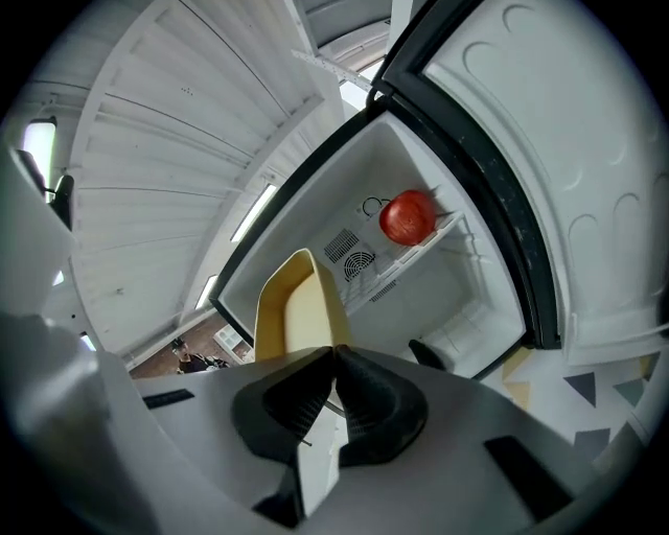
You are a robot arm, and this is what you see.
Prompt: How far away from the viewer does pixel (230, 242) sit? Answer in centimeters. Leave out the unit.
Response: 264.3

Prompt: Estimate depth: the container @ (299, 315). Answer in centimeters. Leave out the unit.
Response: 18.2

